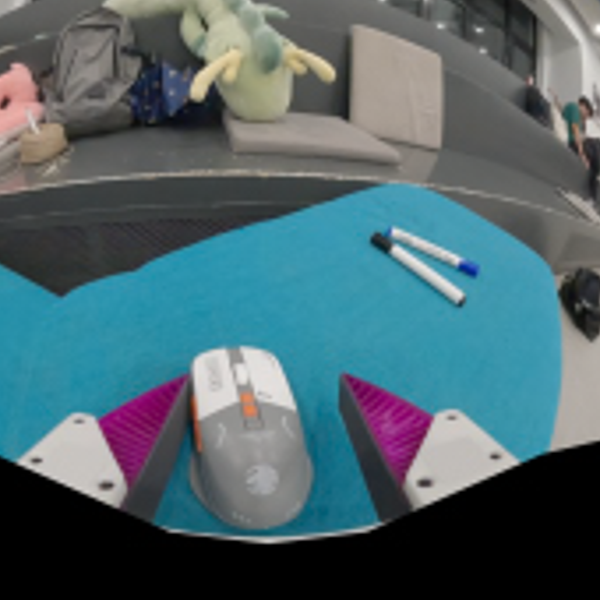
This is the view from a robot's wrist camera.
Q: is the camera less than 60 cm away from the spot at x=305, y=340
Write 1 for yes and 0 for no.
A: 1
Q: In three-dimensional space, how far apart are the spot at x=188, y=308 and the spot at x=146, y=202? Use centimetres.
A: ~35.9 cm
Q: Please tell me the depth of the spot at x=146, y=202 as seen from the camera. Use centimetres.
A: ~50.4 cm
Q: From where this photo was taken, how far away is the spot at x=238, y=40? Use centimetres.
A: ~55.6 cm
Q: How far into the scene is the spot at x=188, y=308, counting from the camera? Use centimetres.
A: ~26.1 cm
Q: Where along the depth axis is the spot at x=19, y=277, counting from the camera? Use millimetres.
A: ~258 mm
